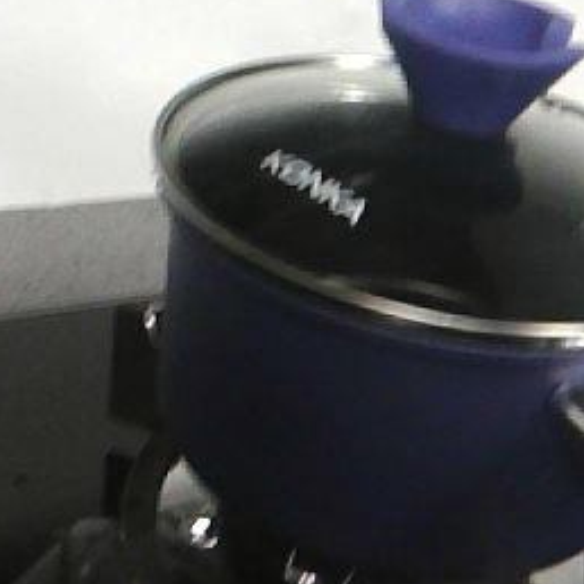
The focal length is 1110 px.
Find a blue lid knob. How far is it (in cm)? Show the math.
Location: (469, 71)
Edge pixels: (394, 50), (565, 71)
Span in the image = sqrt((565 - 394)^2 + (71 - 50)^2) = 172 px
Actual span ≈ 4.4 cm
Distance = focal length * actual span / span in the image = 1110 * 4.4 / 172 = 28.4 cm
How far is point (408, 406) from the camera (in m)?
0.264
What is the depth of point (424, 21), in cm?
30.6
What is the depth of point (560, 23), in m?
0.308
